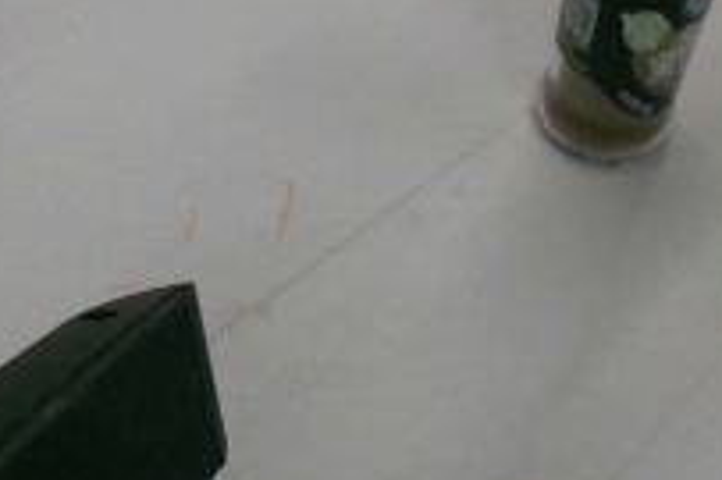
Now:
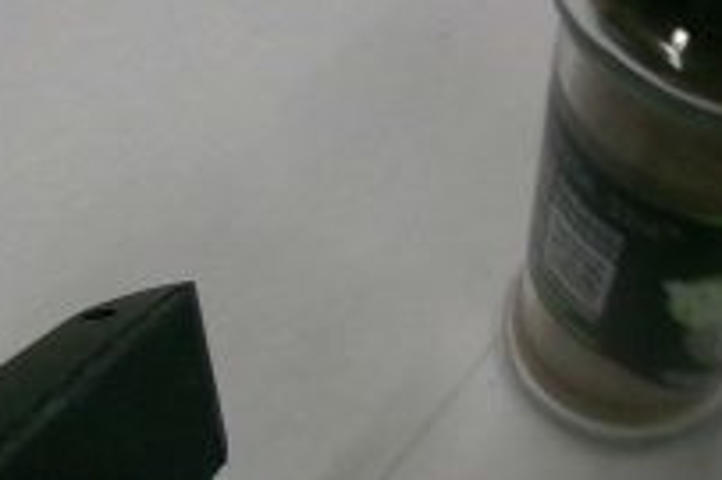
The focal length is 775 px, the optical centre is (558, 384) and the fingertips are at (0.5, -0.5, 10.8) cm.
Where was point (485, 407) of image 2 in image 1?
[515, 139]
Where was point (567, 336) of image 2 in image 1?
[572, 71]
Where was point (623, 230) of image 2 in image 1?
out of view
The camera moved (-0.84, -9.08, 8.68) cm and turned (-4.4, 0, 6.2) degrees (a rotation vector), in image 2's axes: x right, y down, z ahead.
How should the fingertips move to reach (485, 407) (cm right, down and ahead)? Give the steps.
Match in image 1: (515, 139)
Lens distortion: small
Without the rotation = (515, 139) rotated by (4.4, 0, -6.2) degrees = (484, 78)
Parallax in y = 78 − 407 = -329 px
Pixels from centre = 78 − 384 = -306 px
Depth = (focal length × move down − pixels from centre × move ahead) / parallax = (775 × (-9.08) − (-306) × 8.68) / (-329) = (-7037 − (-2656.08)) / (-329) = -4380.92 / (-329) = 13.3 cm
Right of the camera = (x − centre x) × depth / focal length = (485 − 558) × 13.3 / 775 = -1.3 cm
Down from the camera = (y − centre y) × depth / focal length = (407 − 384) × 13.3 / 775 = 0.4 cm
From the fingertips = (right, down, depth) − fingertips = (-1.3, 0.4, 13.3) − (0.5, -0.5, 10.8) = (-1.8, 0.9, 2.5) cm
If I closed now, would that point be between the fingertips? no
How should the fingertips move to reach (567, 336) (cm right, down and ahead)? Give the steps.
Match in image 1: (572, 71)
Lens distortion: small
Without the rotation = (572, 71) rotated by (4.4, 0, -6.2) degrees = (534, 0)
Parallax in y = 0 − 336 = -336 px
Pixels from centre = 0 − 384 = -384 px
Depth = (focal length × move down − pixels from centre × move ahead) / parallax = (775 × (-9.08) − (-384) × 8.68) / (-336) = (-7037 − (-3333.12)) / (-336) = -3703.88 / (-336) = 11.0 cm
Right of the camera = (x − centre x) × depth / focal length = (567 − 558) × 11.0 / 775 = 0.1 cm
Down from the camera = (y − centre y) × depth / focal length = (336 − 384) × 11.0 / 775 = -0.7 cm
From the fingertips = (right, down, depth) − fingertips = (0.1, -0.7, 11.0) − (0.5, -0.5, 10.8) = (-0.4, -0.2, 0.2) cm
If I closed now, would that point be between the fingertips? yes
